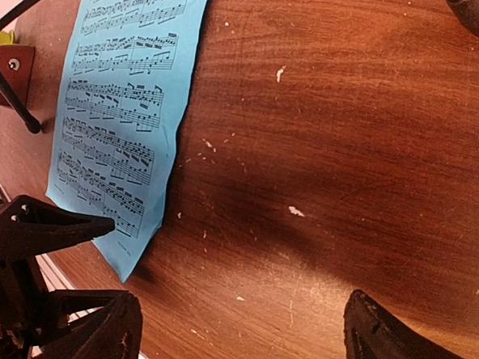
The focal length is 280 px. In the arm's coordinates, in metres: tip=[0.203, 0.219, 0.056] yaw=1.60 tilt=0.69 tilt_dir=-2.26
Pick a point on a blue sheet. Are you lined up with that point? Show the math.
Blue sheet: pixel (128, 84)
Where the gripper would land, going straight down: (290, 270)
Error right in the picture ≈ -0.125 m
Error up in the picture ≈ 0.120 m
Picture right, in the arm's axes = (cos(yaw), sin(yaw)) = (cos(1.60), sin(1.60)) = (-0.029, 1.000)
Picture up, in the arm's axes = (-sin(yaw), cos(yaw)) = (-1.000, -0.029)
Move = error right × picture right + error up × picture up = -0.125 × (-0.029, 1.000) + 0.120 × (-1.000, -0.029) = (-0.116, -0.128) m
Goal = tip + move = (0.203, 0.219) + (-0.116, -0.128) = (0.087, 0.091) m
Length of the move = √((-0.116)² + (-0.128)²) = 0.173 m
Lined up (within 0.02 m)? 0.173 ≥ 0.02, so no
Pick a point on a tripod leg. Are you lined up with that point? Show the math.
Tripod leg: pixel (6, 92)
Where the gripper would land, going straight down: (290, 270)
Error right in the picture ≈ -0.276 m
Error up in the picture ≈ 0.139 m
Picture right, in the arm's axes = (cos(yaw), sin(yaw)) = (cos(1.60), sin(1.60)) = (-0.029, 1.000)
Picture up, in the arm's axes = (-sin(yaw), cos(yaw)) = (-1.000, -0.029)
Move = error right × picture right + error up × picture up = -0.276 × (-0.029, 1.000) + 0.139 × (-1.000, -0.029) = (-0.131, -0.280) m
Goal = tip + move = (0.203, 0.219) + (-0.131, -0.280) = (0.072, -0.061) m
Length of the move = √((-0.131)² + (-0.280)²) = 0.309 m
Lined up (within 0.02 m)? 0.309 ≥ 0.02, so no
